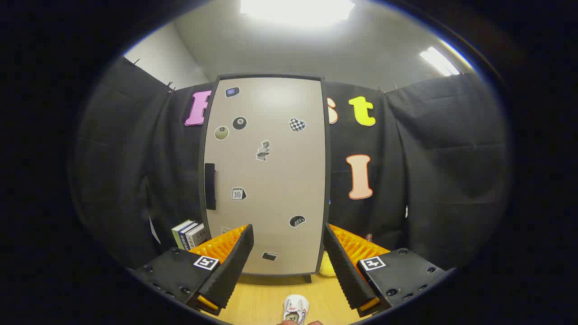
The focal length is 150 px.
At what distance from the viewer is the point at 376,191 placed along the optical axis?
2.604ft

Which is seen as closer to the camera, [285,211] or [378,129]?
[285,211]

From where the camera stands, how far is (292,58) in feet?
3.88

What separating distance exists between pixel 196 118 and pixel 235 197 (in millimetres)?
776

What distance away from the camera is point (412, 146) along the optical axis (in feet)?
2.08

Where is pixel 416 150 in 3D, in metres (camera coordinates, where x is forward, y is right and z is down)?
(0.606, 0.685, -0.117)

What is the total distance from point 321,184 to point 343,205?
50.1 cm

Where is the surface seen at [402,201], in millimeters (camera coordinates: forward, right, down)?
(688, 655, 225)

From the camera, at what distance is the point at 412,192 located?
2.017 ft

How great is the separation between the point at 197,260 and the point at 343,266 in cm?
10.0

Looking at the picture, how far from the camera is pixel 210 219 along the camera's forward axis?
0.36 meters

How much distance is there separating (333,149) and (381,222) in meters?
0.61

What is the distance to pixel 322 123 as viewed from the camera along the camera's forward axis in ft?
1.33

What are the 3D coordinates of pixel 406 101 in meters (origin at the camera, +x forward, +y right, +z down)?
(0.615, 0.700, -0.471)

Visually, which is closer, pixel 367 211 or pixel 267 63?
pixel 367 211

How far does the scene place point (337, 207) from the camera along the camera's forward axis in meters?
0.81

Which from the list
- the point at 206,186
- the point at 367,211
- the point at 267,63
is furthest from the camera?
the point at 267,63

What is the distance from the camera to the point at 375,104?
82.3 cm

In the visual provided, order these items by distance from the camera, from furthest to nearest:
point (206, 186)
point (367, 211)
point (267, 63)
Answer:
point (267, 63)
point (367, 211)
point (206, 186)

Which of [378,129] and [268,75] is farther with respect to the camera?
[378,129]

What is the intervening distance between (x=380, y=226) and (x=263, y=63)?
210.8 centimetres

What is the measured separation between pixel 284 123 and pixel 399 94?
0.87 metres

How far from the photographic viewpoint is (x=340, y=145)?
826mm
